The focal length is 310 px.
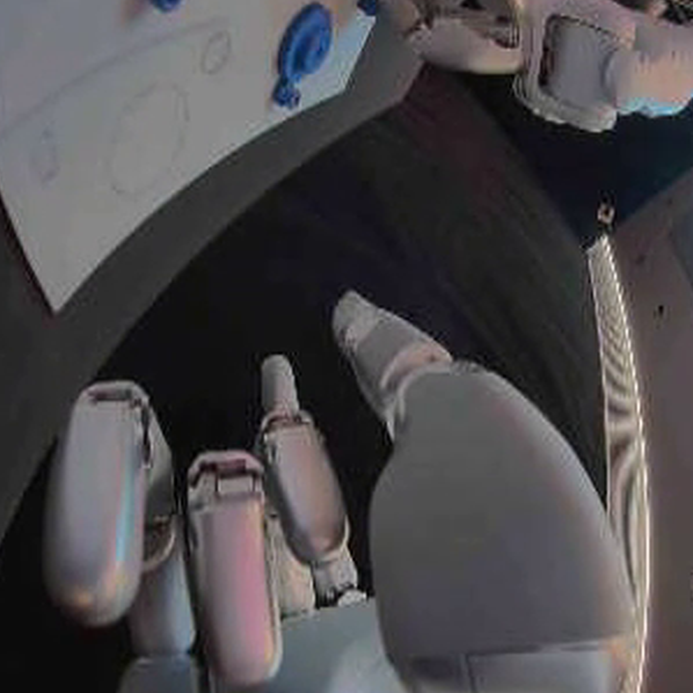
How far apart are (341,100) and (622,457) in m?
1.703

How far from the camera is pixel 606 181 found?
83.15 inches

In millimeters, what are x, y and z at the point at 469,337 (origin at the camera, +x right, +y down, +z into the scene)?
(341, -28, 842)

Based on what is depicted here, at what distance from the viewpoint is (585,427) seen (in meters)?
1.133

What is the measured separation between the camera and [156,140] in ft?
0.565

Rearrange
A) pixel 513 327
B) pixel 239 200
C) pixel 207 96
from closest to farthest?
pixel 207 96, pixel 239 200, pixel 513 327

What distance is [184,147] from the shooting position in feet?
0.664

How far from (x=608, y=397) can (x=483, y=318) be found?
1224mm

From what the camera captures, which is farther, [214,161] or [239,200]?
[239,200]

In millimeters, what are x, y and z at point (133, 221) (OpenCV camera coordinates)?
(-152, -78, 196)

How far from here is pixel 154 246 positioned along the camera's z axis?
250mm

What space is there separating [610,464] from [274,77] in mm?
1756

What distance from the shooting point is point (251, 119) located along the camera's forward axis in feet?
0.847

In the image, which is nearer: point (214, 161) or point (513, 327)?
point (214, 161)

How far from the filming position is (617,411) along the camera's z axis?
52.08 inches

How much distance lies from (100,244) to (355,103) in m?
0.438

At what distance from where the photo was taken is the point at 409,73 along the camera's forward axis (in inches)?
23.58

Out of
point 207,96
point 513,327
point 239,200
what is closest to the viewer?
point 207,96

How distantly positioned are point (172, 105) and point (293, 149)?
0.254m

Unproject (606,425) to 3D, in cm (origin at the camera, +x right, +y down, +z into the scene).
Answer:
(140.6, 27.9, 132.1)

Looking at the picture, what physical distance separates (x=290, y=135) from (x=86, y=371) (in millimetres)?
308

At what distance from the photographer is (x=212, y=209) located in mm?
309
